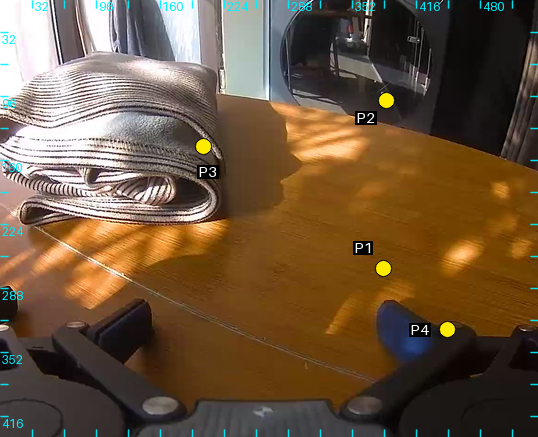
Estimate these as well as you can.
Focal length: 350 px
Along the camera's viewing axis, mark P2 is 109.8 centimetres out.
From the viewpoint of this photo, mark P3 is 19.3 centimetres away.
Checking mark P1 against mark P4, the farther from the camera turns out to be mark P1.
